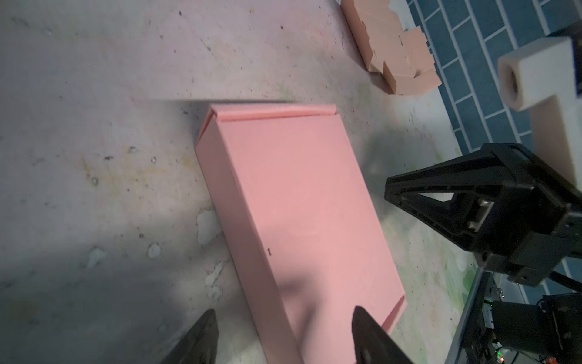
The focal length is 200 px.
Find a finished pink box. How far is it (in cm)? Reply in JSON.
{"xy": [314, 263], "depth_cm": 11.4}
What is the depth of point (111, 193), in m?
0.105
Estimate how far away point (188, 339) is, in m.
0.074
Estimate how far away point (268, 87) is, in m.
0.181
